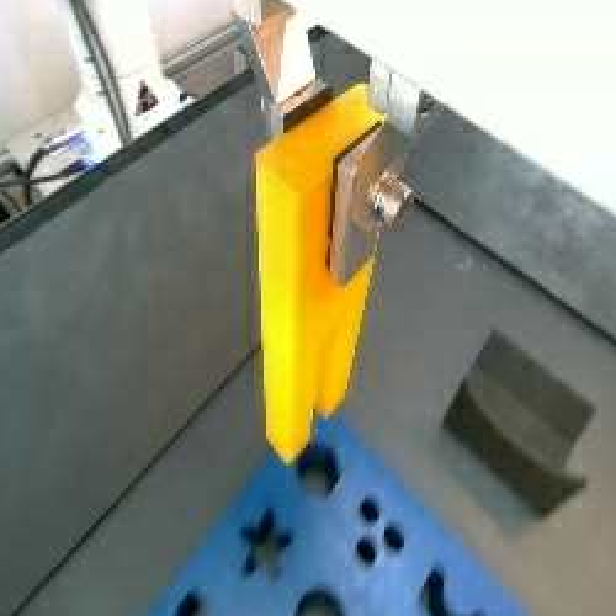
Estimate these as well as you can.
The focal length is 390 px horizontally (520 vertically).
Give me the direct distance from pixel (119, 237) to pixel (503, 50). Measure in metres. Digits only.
0.396
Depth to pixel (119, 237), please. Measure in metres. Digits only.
0.391
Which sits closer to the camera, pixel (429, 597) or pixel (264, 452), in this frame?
pixel (429, 597)
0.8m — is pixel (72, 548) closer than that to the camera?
Yes.
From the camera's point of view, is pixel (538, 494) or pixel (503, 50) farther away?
pixel (538, 494)
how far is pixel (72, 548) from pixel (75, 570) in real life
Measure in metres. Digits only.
0.016
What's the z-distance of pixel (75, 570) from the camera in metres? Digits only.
0.363
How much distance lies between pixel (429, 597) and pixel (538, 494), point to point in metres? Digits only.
0.136
